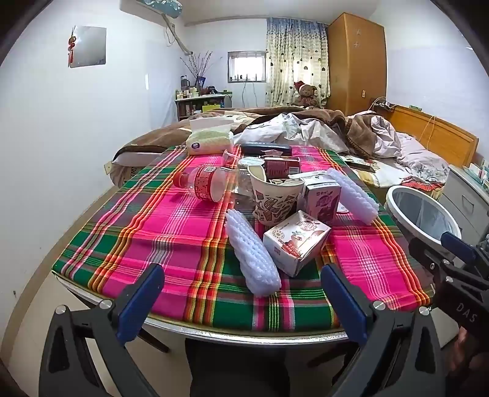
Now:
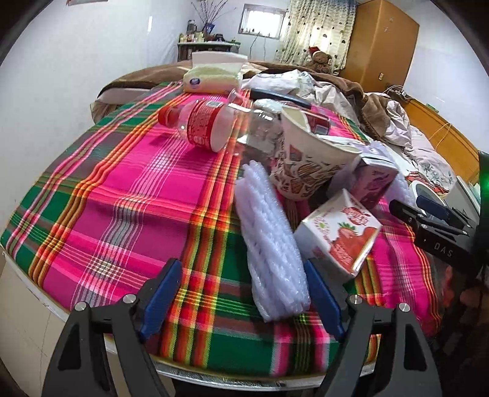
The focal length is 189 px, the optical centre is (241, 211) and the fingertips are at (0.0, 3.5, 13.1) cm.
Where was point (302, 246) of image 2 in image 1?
[269, 250]
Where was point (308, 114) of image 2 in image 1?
[281, 161]
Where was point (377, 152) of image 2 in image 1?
[323, 177]
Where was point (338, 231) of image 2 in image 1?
[291, 236]
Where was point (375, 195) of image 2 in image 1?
[329, 209]
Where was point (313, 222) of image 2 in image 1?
[271, 233]
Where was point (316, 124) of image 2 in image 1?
[289, 167]
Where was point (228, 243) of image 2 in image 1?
[226, 254]
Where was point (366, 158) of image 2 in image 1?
[309, 185]
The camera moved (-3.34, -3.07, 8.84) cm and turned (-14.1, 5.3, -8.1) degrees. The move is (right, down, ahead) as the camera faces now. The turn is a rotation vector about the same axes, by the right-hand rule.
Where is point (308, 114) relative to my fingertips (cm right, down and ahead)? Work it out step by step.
Same point in image 1: (281, 161)
Lens distortion: too large to triangulate
Estimated depth ~ 24.4 cm
Right of the camera ~ 10.0 cm
Down from the camera ~ -14.5 cm
Offset = (right, down, depth) - fingertips = (10.0, -14.5, 24.4) - (0.0, 3.5, 13.1) = (10.0, -18.0, 11.3) cm
Between the fingers? no
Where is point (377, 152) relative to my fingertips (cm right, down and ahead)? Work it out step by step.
Same point in image 1: (323, 177)
Lens distortion: too large to triangulate
Estimated depth ~ 14.1 cm
Right of the camera ~ 13.1 cm
Down from the camera ~ -5.7 cm
Offset = (right, down, depth) - fingertips = (13.1, -5.7, 14.1) - (0.0, 3.5, 13.1) = (13.1, -9.2, 1.0) cm
Between the fingers? no
